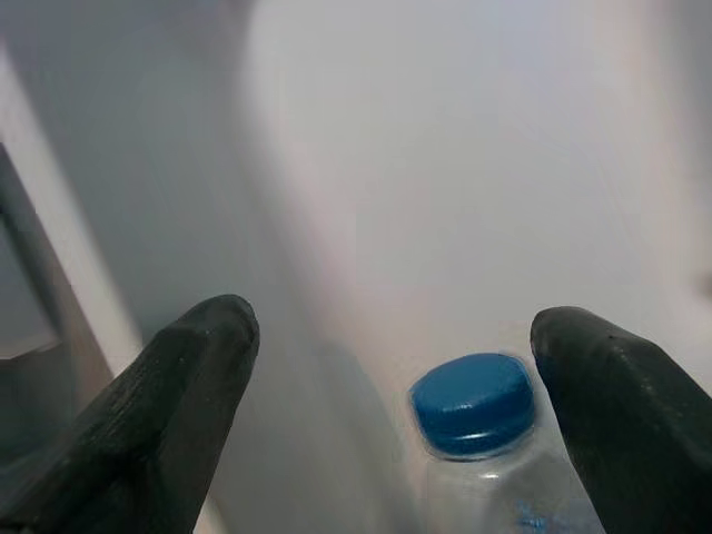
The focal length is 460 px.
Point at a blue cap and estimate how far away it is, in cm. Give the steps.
Pixel: (474, 403)
Edges: (418, 426), (532, 388)
Apparent size = √((532 - 418)² + (426 - 388)²) = 120 px
Actual size ≈ 2.6 cm
Distance from the camera = focal length · actual size / apparent size = 460 · 2.6 / 120 = 10.0 cm
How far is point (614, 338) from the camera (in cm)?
7.8
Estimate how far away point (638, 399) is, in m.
0.07
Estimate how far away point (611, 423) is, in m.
0.07
